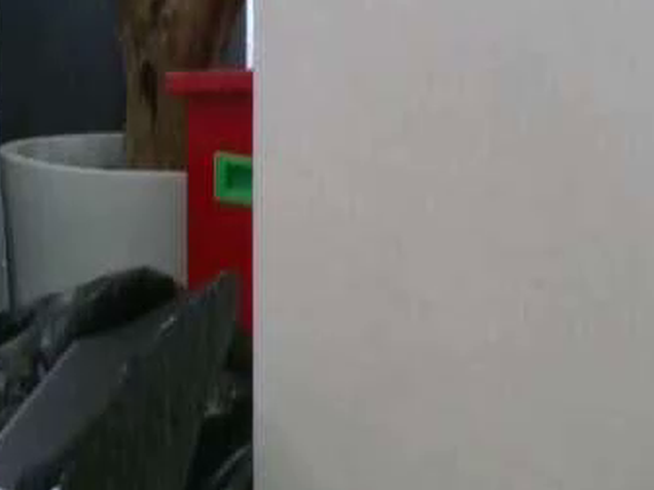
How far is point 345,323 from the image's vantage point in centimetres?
49.3

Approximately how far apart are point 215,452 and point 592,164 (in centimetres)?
35.1

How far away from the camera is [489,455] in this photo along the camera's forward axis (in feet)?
1.492

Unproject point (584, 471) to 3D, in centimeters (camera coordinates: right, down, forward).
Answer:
(18.6, 12.3, 42.6)

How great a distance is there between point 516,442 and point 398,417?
9.3 centimetres

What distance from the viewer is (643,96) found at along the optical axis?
15.29 inches

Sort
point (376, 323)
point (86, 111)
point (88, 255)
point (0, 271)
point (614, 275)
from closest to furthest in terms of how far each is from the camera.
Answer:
1. point (614, 275)
2. point (376, 323)
3. point (88, 255)
4. point (0, 271)
5. point (86, 111)

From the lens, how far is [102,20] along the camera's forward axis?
1167 mm

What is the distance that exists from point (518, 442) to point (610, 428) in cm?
6.6

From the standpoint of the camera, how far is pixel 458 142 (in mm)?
443

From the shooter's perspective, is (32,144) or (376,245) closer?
(376,245)

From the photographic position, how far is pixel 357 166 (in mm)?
477

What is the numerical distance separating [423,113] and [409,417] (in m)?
0.172

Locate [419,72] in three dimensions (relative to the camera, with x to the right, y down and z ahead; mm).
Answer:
(67, -92, 450)

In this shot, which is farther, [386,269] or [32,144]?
[32,144]

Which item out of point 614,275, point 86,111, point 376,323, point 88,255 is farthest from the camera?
point 86,111

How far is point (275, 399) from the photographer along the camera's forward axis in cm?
52.6

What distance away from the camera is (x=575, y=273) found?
1.368ft

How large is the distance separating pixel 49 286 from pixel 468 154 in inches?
22.54

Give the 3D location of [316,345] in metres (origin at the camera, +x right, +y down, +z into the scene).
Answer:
(-0.006, 0.060, 0.505)

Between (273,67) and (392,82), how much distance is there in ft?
0.309

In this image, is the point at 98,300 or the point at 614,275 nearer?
the point at 614,275

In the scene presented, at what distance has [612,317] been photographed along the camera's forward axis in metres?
0.409
